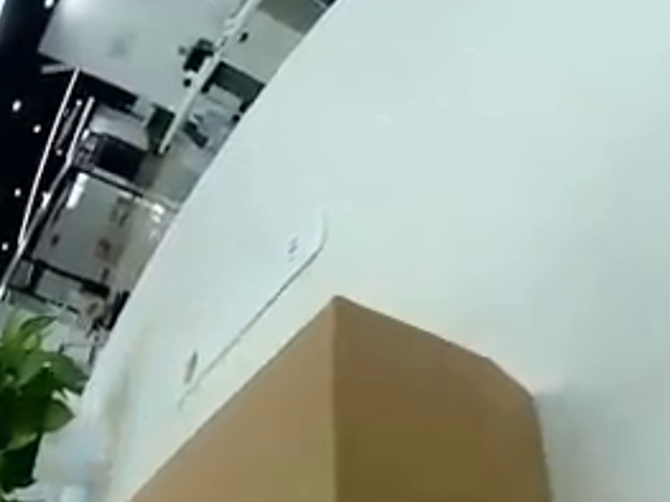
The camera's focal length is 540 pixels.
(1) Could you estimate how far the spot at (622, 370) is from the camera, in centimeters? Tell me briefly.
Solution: From where the picture was taken, the spot at (622, 370) is about 15.8 centimetres away.
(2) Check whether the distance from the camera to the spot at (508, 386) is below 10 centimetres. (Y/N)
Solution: N
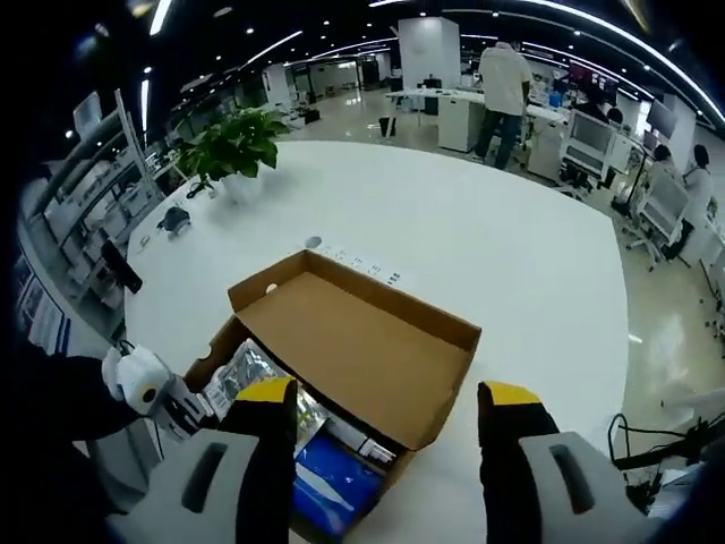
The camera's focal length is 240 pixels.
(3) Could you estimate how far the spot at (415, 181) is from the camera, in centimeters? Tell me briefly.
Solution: From where the picture was taken, the spot at (415, 181) is about 65.1 centimetres away.
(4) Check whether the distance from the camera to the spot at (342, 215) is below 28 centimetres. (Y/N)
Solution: N
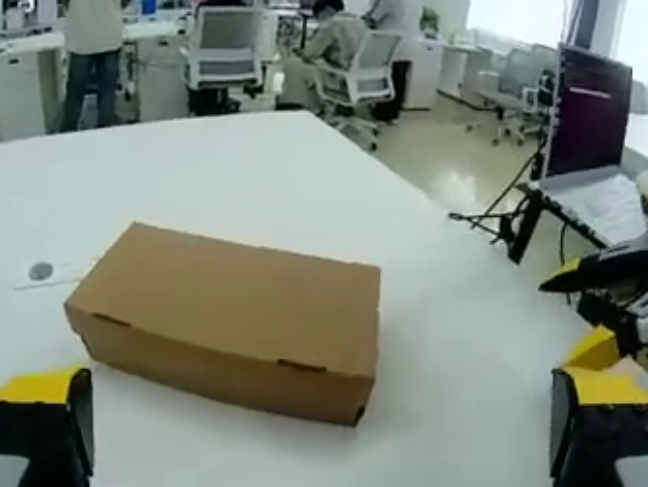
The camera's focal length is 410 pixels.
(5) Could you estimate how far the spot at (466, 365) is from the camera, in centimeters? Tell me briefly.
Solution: From where the picture was taken, the spot at (466, 365) is about 45.1 centimetres away.
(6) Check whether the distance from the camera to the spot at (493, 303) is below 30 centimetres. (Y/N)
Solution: N
